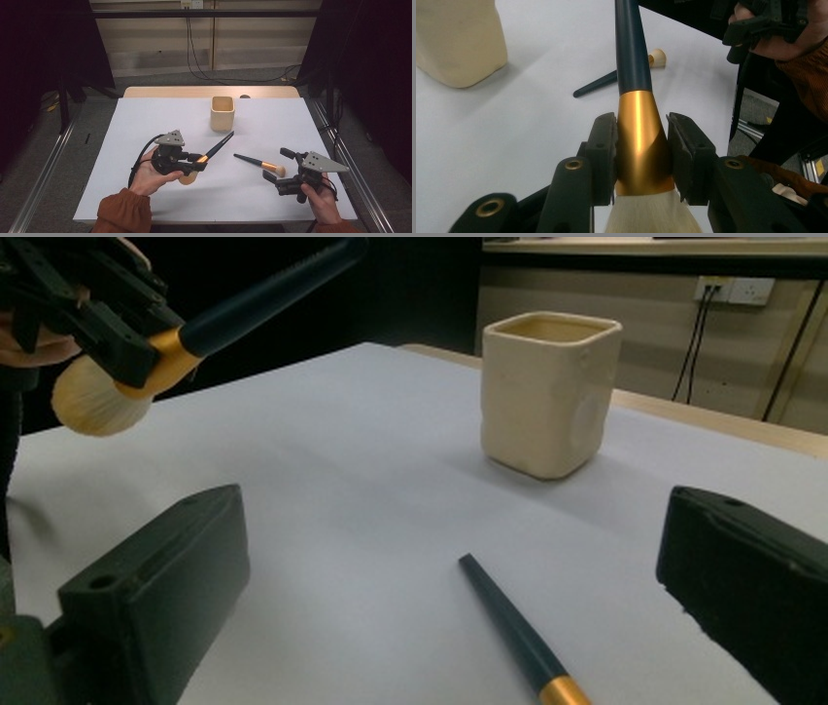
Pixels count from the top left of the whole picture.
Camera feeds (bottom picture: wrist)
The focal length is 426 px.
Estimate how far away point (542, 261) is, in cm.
125.2
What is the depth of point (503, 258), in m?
1.34
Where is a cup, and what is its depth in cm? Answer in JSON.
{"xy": [553, 392], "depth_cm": 28.6}
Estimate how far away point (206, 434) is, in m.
0.44
